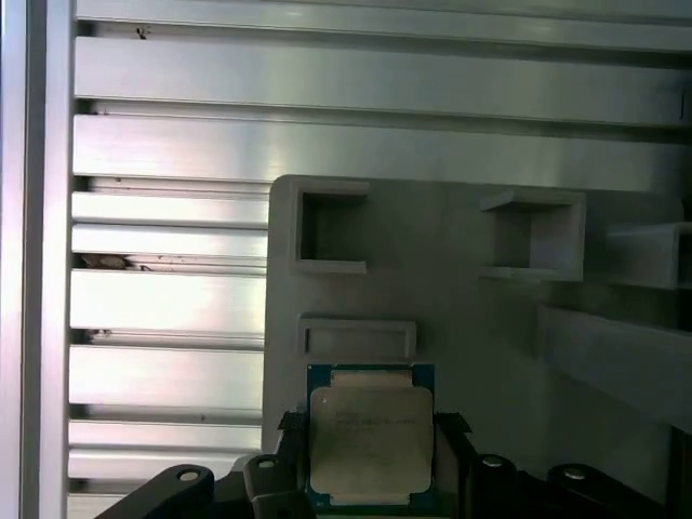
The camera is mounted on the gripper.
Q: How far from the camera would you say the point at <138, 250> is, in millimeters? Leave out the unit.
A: 221
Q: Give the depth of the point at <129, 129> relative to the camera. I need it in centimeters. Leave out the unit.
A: 21.8
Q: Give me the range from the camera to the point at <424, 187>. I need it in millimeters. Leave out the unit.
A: 217
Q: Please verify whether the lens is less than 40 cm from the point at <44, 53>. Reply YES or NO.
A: YES
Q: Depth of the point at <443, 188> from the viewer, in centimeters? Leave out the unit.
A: 21.8
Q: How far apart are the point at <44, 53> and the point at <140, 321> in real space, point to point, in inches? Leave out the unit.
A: 5.7
